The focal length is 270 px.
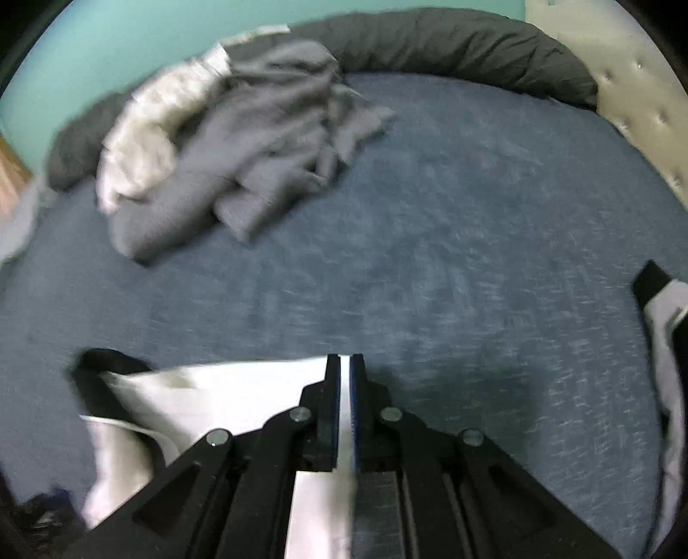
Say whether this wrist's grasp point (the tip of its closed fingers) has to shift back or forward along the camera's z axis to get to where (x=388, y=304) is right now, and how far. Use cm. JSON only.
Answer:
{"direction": "forward", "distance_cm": 4.0}

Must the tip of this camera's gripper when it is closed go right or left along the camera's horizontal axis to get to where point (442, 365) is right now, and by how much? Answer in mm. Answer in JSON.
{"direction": "right", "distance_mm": 57}

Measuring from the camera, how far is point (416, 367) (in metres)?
0.147

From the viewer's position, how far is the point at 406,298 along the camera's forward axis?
0.170m

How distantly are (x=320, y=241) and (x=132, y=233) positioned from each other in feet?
0.689

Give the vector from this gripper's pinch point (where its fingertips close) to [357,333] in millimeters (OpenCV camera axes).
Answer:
(7, -12, 33)

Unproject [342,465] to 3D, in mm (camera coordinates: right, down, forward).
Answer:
(-1, 92, 121)

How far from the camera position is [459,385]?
0.137 meters

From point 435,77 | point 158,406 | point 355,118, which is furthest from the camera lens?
point 435,77

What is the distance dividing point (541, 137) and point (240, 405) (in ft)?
1.542

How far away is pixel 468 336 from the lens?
0.150 m

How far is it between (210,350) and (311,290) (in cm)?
8.5

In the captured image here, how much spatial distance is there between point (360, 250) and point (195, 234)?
0.166 metres

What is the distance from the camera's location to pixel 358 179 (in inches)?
9.33

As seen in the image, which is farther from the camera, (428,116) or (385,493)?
(428,116)

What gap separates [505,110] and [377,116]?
0.233 meters

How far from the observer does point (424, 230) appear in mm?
195

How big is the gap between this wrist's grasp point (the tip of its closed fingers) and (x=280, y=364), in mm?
47

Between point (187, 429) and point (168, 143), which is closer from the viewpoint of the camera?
point (187, 429)

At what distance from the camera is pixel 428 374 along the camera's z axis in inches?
5.65

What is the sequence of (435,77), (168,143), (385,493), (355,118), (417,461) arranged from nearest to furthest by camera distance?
(417,461), (385,493), (168,143), (355,118), (435,77)

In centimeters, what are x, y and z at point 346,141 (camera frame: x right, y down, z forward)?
(0.2, -16.9, 25.7)

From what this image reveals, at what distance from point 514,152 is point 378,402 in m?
0.324

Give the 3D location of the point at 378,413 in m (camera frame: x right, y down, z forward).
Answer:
(0.012, 0.041, 0.083)

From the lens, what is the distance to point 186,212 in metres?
0.206

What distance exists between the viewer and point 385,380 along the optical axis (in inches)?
5.73

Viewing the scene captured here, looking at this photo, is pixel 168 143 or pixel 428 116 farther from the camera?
pixel 428 116
